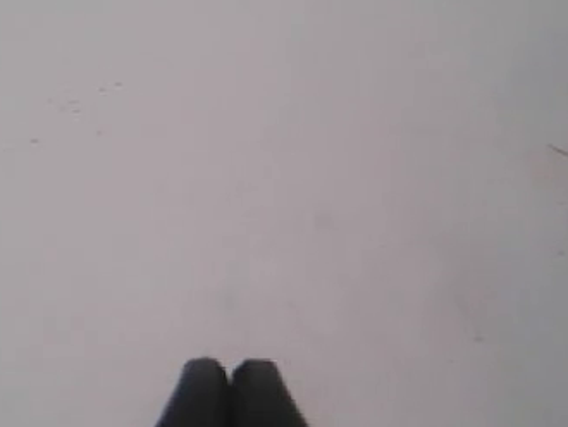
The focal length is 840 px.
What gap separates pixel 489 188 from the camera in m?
0.330

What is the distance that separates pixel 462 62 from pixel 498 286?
110 millimetres

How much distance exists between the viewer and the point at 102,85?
1.260 feet

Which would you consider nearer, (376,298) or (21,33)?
(376,298)

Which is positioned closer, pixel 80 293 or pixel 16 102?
pixel 80 293

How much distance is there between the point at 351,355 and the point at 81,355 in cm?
9.8

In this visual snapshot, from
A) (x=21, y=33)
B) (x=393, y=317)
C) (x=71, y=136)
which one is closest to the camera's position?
(x=393, y=317)

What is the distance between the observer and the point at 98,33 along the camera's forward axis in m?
0.405

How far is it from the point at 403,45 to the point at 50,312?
7.50 inches

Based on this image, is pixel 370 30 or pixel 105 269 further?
pixel 370 30

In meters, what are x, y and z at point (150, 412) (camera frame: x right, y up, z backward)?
(-0.046, -0.069, -0.292)

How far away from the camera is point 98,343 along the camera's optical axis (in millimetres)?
309

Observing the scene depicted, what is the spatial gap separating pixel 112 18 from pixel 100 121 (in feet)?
0.221

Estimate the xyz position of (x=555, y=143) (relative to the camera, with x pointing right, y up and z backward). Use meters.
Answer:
(0.105, 0.027, -0.339)

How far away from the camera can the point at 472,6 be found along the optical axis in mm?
387

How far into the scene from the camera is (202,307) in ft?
1.028

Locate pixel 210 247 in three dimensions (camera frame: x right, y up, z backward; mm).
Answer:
(-28, -13, -327)

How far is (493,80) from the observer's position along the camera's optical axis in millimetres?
361

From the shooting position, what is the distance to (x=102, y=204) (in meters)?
0.345

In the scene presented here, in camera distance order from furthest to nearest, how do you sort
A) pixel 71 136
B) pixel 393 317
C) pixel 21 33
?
1. pixel 21 33
2. pixel 71 136
3. pixel 393 317

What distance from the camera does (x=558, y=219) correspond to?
0.320 meters

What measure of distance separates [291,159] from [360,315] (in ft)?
0.253

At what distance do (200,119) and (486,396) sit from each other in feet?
0.541
